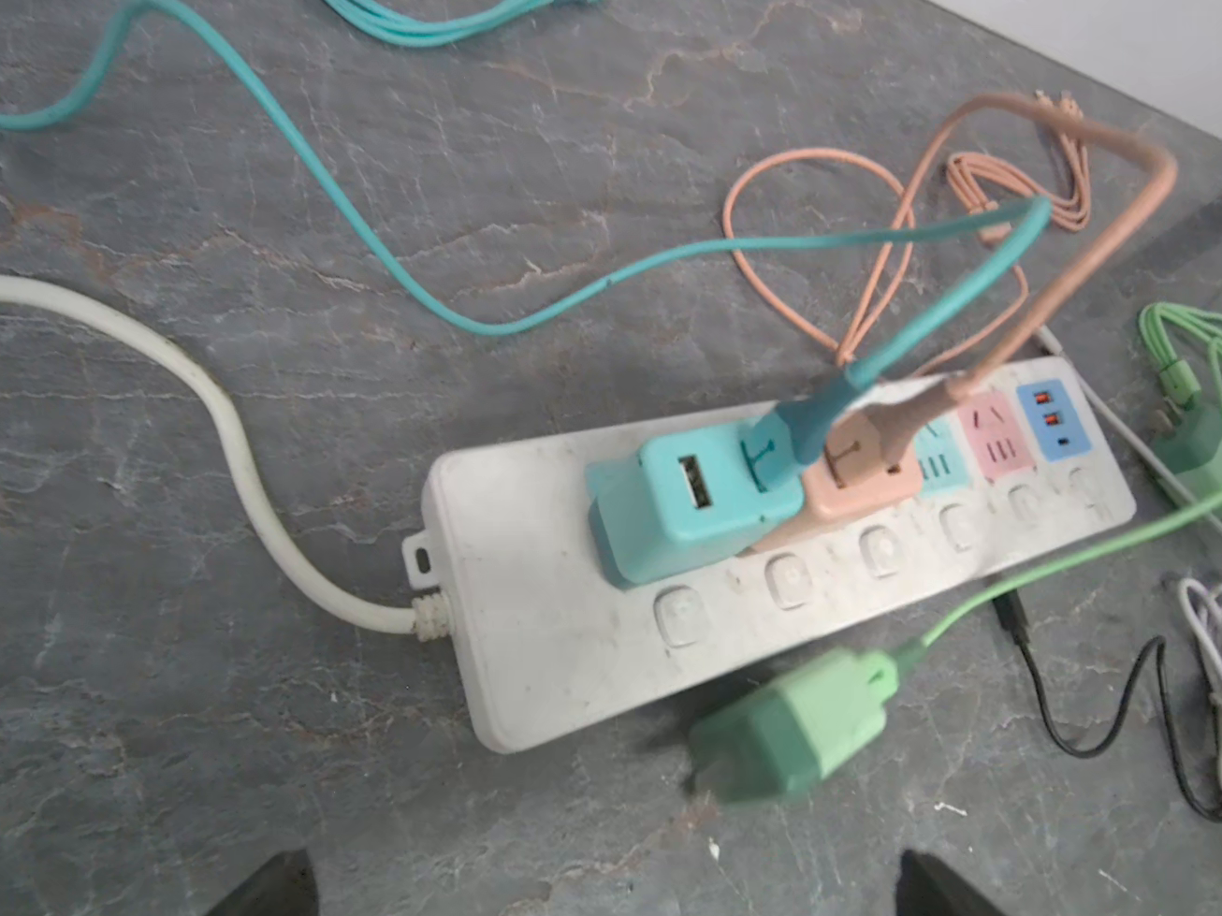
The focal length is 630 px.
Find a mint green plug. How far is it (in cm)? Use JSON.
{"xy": [772, 744], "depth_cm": 17.6}
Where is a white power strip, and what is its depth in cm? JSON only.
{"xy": [572, 650], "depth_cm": 17.2}
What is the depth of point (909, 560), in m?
0.225
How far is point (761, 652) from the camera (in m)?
0.193
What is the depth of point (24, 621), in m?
0.155
